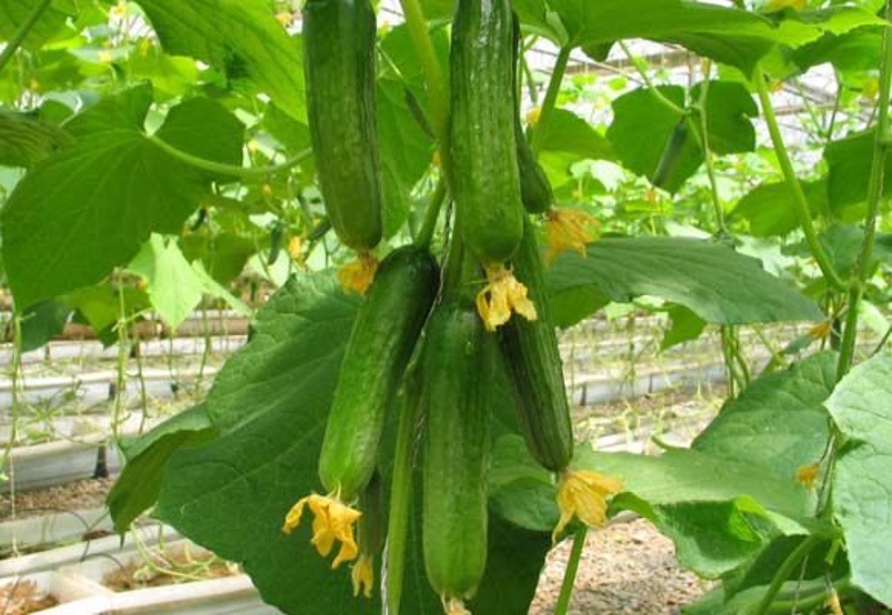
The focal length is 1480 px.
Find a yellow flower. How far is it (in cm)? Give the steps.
Pixel: (328, 525)
Edge pixels: (299, 501), (359, 552)
Size in the image = √((359 − 299)² + (552 − 501)²) = 79 px
Physical size ≈ 3.2 cm
Distance from the camera = focal length × physical size / size in the image = 1480 × 3.2 / 79 = 59.9 cm
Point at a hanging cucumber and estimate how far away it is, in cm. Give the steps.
Pixel: (455, 449)
Edge pixels: (452, 612), (459, 299)
Size in the image = √((459 − 452)² + (612 − 299)²) = 313 px
Physical size ≈ 13.7 cm
Distance from the camera = focal length × physical size / size in the image = 1480 × 13.7 / 313 = 64.8 cm
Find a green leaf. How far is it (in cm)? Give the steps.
Pixel: (672, 280)
Edge pixels: (549, 271), (820, 311)
Size in the image = √((820 − 549)² + (311 − 271)²) = 274 px
Physical size ≈ 16.0 cm
Distance from the camera = focal length × physical size / size in the image = 1480 × 16.0 / 274 = 86.4 cm
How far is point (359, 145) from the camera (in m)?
0.65
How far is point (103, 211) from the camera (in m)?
1.05
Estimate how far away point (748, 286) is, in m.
0.86
